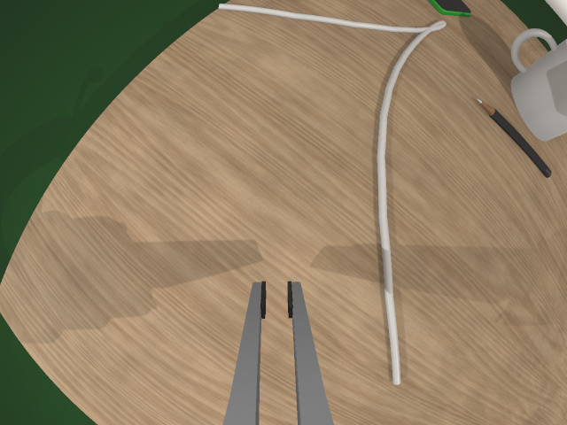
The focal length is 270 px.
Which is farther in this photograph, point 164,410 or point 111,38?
point 111,38

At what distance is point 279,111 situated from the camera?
0.182 metres

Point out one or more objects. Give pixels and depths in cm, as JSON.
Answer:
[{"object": "pencil", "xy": [516, 138], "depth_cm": 19.7}, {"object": "mug", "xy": [541, 87], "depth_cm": 17.0}]

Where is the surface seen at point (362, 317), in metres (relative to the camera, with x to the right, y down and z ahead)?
(0.054, 0.071, 0.168)

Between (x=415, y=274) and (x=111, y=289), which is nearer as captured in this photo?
(x=111, y=289)

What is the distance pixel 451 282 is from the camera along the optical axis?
177 mm

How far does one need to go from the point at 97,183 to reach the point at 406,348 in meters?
0.255

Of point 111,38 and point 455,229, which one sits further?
point 111,38

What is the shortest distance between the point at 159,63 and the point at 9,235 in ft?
3.948

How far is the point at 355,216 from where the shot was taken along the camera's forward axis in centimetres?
17.7

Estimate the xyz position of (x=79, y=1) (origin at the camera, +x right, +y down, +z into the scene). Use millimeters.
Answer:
(-1171, -1212, 888)

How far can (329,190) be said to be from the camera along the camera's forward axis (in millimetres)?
177

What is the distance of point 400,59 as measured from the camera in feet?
0.637

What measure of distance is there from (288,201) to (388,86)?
0.124m

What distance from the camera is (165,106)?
0.175 m

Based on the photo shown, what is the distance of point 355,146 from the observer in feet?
0.602

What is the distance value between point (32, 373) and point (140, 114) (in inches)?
51.91

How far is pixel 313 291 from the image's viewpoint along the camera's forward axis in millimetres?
168
